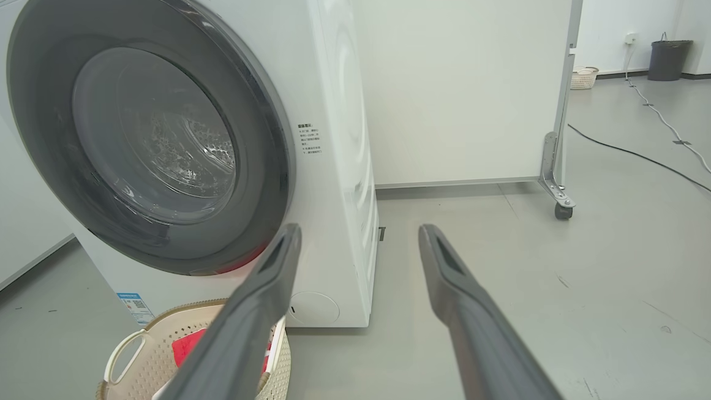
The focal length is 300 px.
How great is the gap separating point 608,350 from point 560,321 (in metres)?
0.09

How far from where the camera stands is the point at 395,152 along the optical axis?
103.8cm

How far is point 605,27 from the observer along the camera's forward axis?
8.855ft

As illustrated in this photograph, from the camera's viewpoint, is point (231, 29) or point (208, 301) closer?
point (231, 29)

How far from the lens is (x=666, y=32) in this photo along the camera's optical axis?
2610 mm

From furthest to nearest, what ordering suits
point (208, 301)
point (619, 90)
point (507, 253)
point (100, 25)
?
1. point (619, 90)
2. point (507, 253)
3. point (208, 301)
4. point (100, 25)

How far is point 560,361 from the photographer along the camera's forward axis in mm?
488

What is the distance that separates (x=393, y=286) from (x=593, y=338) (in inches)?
15.67

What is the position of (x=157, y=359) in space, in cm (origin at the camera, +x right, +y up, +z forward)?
(-37.0, -29.6, 51.2)

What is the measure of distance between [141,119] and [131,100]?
0.03 m

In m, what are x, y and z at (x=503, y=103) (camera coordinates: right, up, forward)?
(0.434, 0.282, 0.923)

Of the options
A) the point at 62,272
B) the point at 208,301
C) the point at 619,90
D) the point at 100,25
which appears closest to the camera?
the point at 100,25

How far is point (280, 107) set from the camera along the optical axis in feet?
1.31

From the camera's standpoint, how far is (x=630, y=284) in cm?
61.2

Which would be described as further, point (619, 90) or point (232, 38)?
point (619, 90)

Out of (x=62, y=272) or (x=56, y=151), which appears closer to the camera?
(x=56, y=151)

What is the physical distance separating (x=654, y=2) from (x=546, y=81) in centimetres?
288.5

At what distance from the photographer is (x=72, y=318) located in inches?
30.35

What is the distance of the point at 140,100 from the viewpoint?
0.42 metres

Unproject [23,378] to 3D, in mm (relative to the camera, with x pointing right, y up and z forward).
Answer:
(-776, -411, 597)

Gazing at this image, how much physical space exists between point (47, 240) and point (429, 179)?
1352 mm

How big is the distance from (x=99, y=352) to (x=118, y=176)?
0.48 meters

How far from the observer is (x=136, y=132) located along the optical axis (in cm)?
45.4
